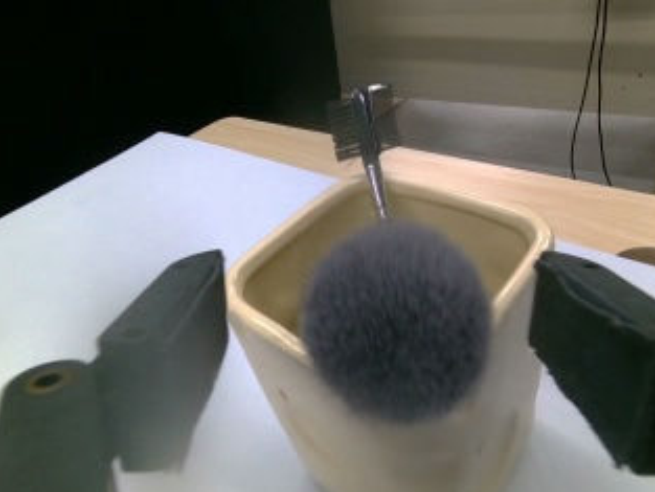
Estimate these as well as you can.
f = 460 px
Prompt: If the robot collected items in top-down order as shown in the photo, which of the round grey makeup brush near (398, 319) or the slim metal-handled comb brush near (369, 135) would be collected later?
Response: the round grey makeup brush

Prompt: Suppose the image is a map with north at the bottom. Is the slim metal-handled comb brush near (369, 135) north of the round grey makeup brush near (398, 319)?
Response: no

